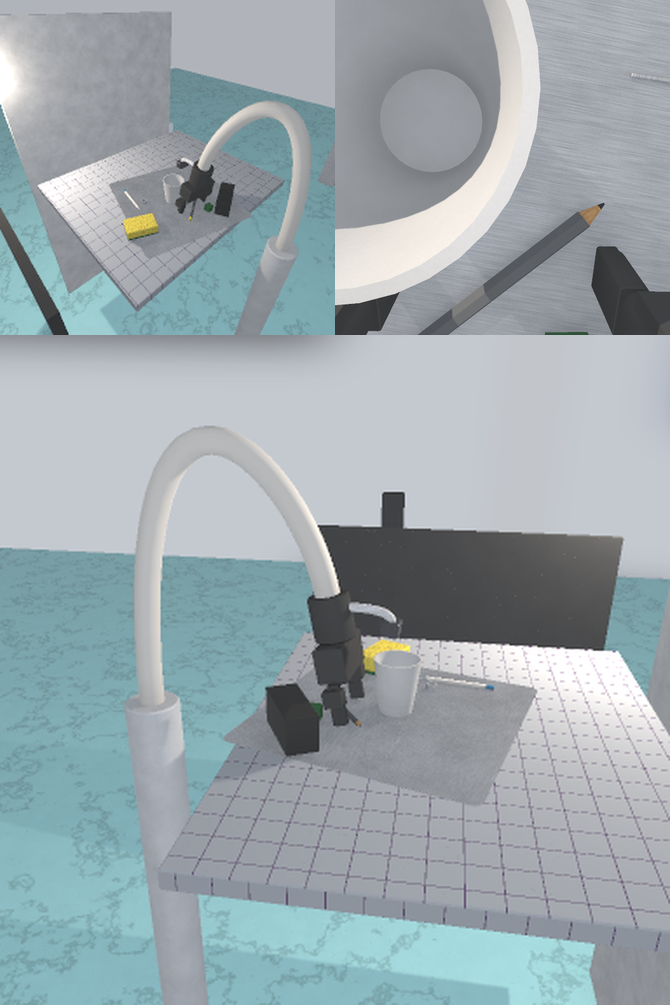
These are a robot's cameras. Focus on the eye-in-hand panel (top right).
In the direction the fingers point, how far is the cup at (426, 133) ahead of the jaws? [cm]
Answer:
1.4 centimetres.
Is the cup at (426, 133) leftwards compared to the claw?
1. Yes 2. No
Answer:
1
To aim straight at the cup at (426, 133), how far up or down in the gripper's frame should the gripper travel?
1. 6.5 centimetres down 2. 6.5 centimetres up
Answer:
2
